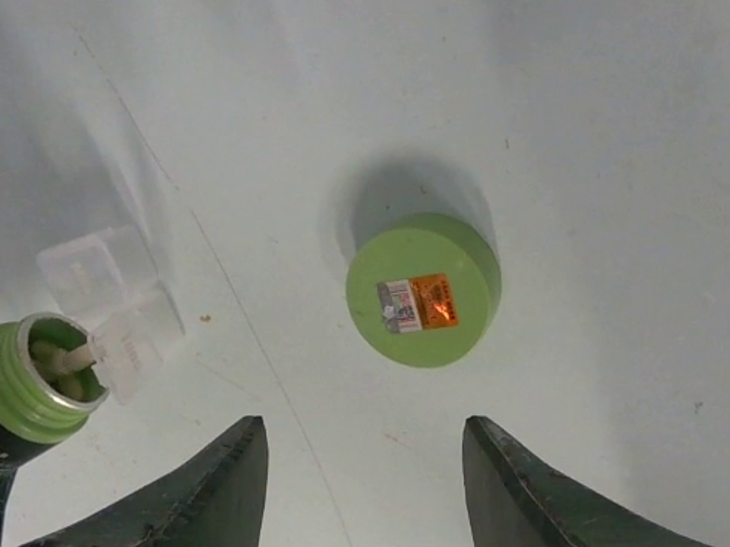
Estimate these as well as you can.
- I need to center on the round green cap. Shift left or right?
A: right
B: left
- A
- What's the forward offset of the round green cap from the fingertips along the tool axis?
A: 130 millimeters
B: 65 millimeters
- B
